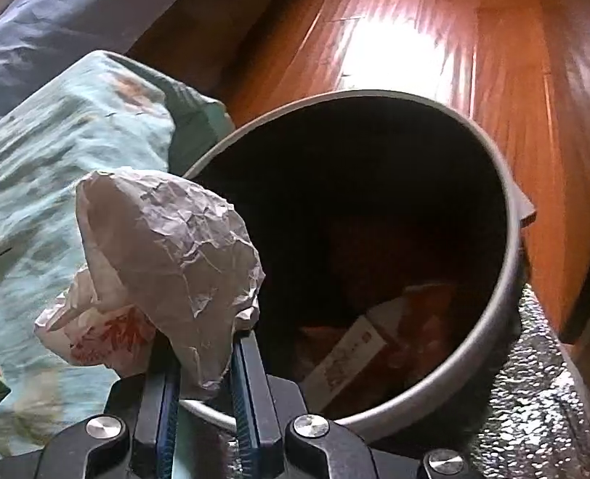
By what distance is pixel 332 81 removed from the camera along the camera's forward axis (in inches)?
41.38

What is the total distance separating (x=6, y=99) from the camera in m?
0.626

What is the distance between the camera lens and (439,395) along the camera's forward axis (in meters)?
0.152

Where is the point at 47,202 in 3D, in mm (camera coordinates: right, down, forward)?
(-153, -23, 248)

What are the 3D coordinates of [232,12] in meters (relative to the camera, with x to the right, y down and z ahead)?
(-0.157, -0.653, 1.166)

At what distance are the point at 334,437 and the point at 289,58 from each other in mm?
1224

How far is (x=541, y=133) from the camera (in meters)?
0.729

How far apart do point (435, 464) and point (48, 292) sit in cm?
19.9

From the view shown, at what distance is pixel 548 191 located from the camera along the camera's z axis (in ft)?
2.167

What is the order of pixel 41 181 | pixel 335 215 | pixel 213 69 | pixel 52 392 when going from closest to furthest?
1. pixel 52 392
2. pixel 41 181
3. pixel 335 215
4. pixel 213 69

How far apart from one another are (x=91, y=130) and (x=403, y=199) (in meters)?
0.225

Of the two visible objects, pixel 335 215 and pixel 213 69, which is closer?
pixel 335 215

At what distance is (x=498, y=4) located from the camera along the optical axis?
3.274 feet

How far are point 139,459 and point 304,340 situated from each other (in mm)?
261

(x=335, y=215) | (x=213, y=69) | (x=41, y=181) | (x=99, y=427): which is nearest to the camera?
(x=99, y=427)

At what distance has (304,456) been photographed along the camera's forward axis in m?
0.074

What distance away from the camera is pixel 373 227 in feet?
1.088

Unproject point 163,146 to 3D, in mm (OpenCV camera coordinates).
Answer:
(-110, -80, 365)

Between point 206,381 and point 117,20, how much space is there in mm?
914

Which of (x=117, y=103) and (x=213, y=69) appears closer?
(x=117, y=103)

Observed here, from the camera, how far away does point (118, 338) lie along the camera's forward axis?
10.5 centimetres

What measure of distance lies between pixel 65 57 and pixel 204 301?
0.810m

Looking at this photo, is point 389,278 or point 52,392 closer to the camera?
point 52,392
